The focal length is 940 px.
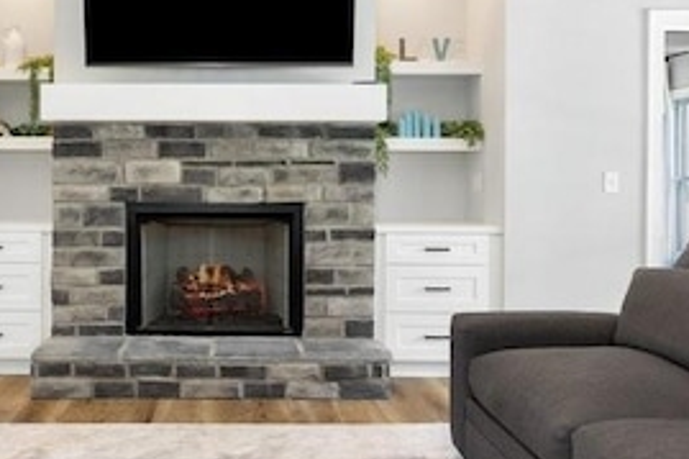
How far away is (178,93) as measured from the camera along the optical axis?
485cm

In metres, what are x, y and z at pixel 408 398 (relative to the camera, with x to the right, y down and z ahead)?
(0.30, 0.82, 4.72)

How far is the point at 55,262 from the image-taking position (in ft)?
16.1

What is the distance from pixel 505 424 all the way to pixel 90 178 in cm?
280

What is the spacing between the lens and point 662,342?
10.5ft

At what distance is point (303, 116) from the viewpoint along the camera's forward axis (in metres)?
4.95

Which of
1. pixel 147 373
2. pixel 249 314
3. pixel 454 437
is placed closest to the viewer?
pixel 454 437

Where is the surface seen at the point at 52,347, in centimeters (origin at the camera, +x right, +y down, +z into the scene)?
(-147, 60, 461)

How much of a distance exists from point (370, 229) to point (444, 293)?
547 mm

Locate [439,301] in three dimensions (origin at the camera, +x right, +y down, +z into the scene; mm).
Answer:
(501, 388, 5274)

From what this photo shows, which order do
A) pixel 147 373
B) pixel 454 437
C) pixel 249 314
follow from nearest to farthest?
pixel 454 437
pixel 147 373
pixel 249 314

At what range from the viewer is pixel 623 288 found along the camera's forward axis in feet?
17.3

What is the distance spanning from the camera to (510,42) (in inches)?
204

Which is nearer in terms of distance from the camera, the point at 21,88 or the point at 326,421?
the point at 326,421

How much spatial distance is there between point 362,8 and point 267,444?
2460 millimetres

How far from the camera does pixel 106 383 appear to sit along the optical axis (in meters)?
4.49

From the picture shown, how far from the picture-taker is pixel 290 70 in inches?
199

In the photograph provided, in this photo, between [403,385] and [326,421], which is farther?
[403,385]

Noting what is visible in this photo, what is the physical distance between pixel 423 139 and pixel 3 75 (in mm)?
2427

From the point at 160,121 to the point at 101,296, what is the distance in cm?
99

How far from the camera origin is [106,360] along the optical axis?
14.8ft

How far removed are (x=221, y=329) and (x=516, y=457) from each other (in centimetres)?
244

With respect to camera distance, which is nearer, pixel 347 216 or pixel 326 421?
pixel 326 421
